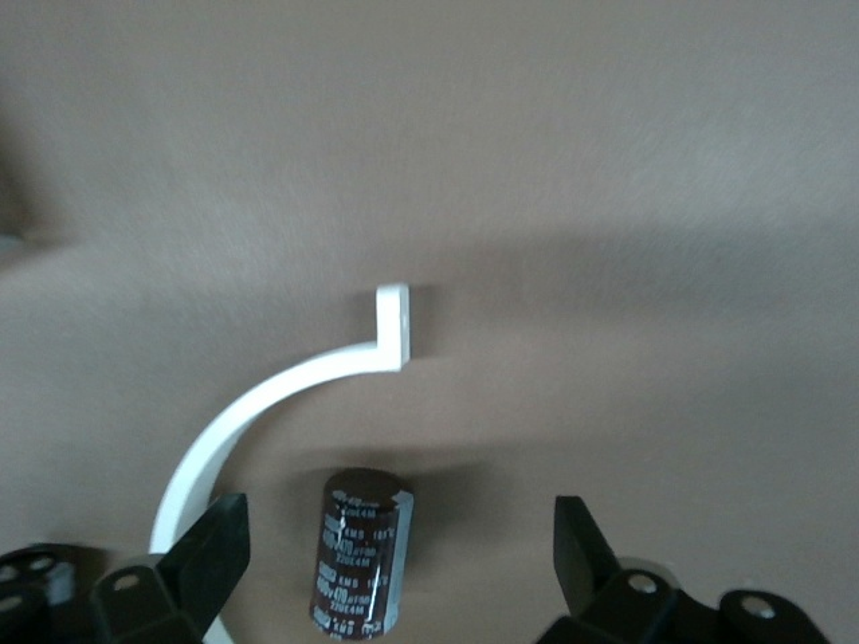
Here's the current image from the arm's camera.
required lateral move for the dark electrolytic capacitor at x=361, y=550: Left.
